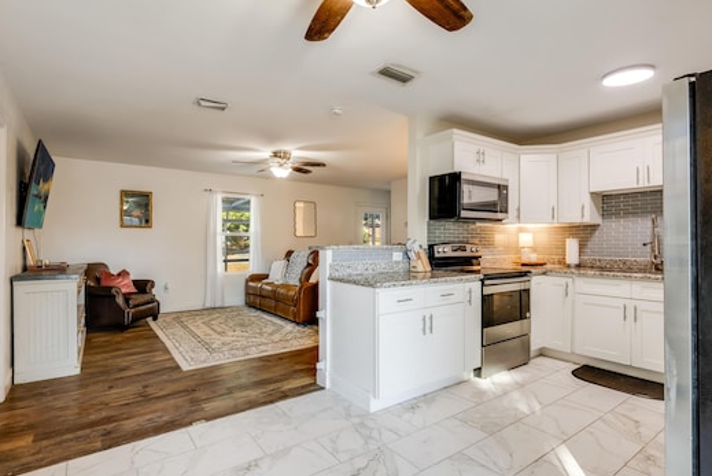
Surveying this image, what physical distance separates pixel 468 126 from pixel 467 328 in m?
2.17

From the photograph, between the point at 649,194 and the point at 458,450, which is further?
the point at 649,194

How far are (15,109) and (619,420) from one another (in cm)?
519

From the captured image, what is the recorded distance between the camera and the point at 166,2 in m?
1.94

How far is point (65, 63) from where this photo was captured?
2.58m

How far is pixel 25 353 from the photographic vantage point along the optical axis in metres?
3.08

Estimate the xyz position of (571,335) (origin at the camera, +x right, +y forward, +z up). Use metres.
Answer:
(2.01, 3.54, -0.91)

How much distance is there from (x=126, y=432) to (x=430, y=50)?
3.03 m

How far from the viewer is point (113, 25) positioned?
2140 millimetres

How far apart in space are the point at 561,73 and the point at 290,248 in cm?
565

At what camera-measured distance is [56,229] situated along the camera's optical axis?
208 inches

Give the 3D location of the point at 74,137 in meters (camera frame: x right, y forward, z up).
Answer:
(-3.26, 4.36, 1.16)

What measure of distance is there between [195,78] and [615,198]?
160 inches

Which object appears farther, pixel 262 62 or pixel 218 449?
pixel 262 62

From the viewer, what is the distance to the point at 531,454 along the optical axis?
2037 mm

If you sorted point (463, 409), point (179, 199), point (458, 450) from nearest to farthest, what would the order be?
point (458, 450) < point (463, 409) < point (179, 199)

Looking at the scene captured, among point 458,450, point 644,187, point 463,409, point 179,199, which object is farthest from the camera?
point 179,199

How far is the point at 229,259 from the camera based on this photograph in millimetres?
6729

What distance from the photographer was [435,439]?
2.19 m

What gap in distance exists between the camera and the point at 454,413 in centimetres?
252

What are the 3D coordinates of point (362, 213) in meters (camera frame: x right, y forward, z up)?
(0.15, 8.56, 0.56)

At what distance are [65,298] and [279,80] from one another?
8.49ft

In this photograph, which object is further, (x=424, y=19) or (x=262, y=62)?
(x=262, y=62)
